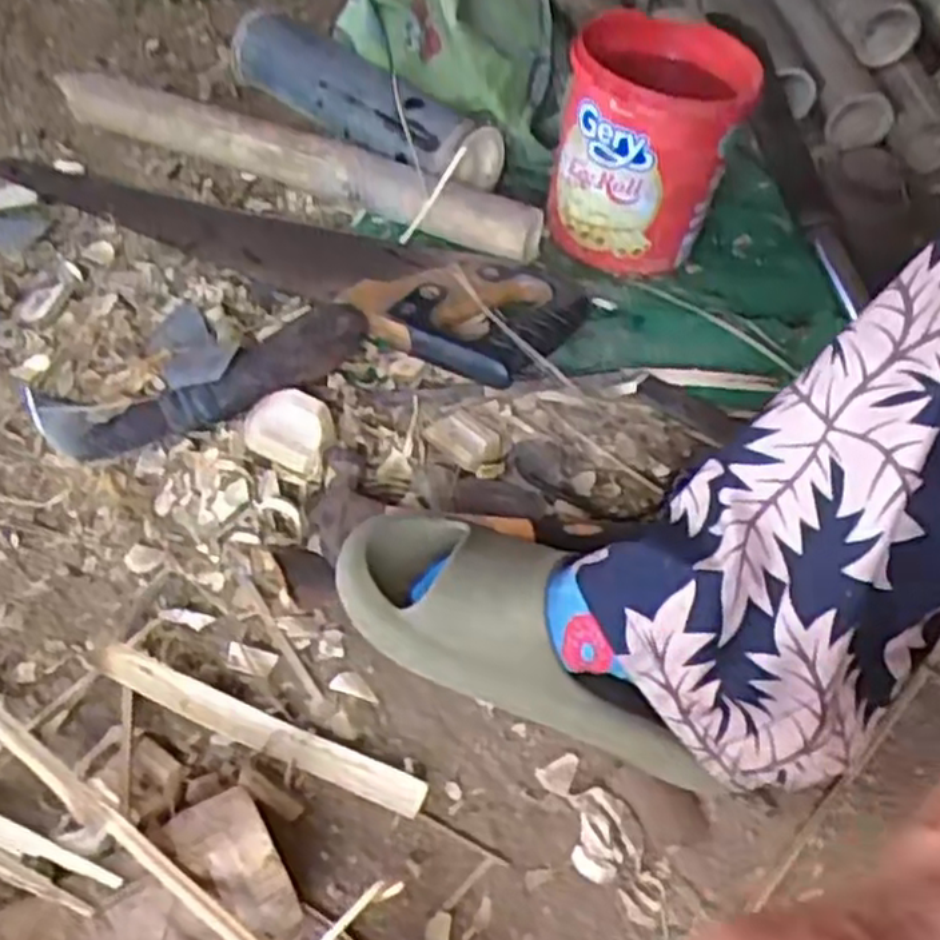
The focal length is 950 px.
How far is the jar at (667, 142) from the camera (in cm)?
76.6
